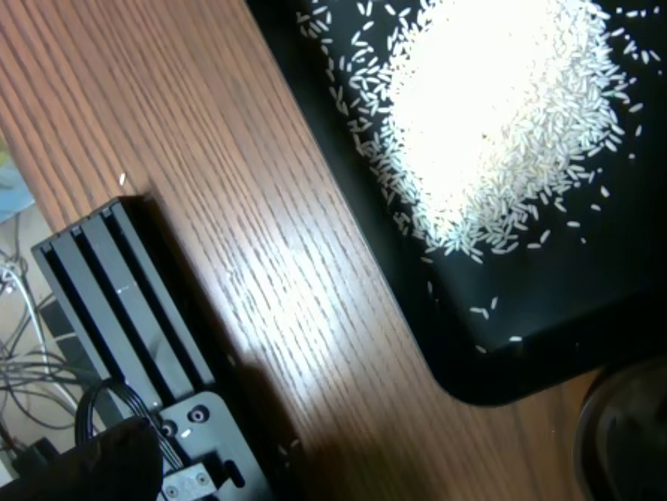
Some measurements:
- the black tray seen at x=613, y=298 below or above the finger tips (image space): above
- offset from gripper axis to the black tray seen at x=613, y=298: 0.109 m to the right; 0.039 m down
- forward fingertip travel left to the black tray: 0.127 m
